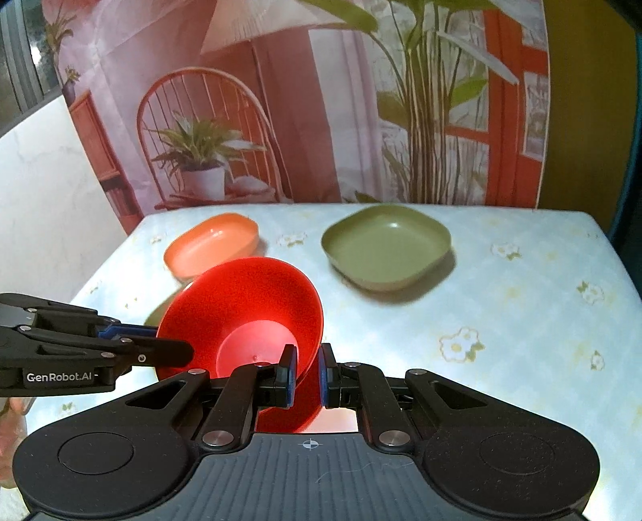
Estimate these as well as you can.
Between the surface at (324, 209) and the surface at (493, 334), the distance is 35.1 cm.
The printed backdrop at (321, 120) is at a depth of 49.3 cm.
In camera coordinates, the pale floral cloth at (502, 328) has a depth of 26.2 cm.
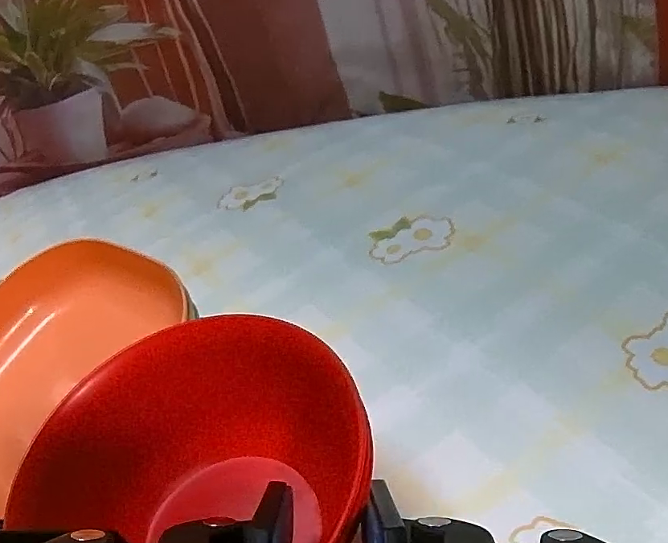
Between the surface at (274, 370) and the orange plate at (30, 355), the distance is 19.2 cm.
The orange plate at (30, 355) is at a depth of 30.0 cm.
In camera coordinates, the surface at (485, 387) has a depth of 23.1 cm.
